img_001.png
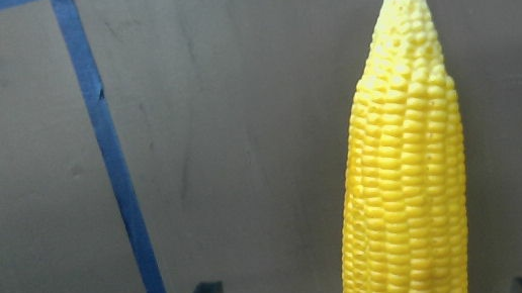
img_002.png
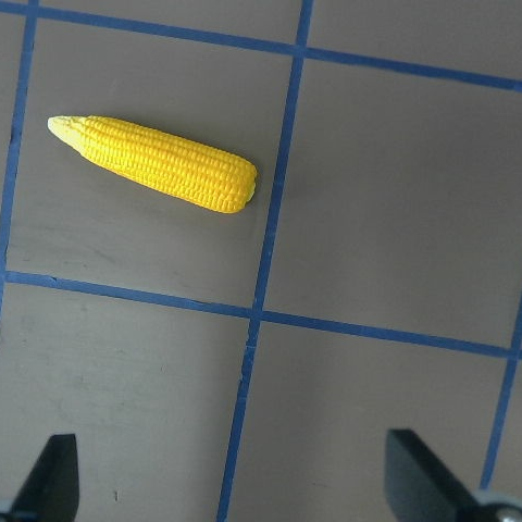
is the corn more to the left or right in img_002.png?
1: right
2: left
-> 2
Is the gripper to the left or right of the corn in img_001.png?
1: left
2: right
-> 1
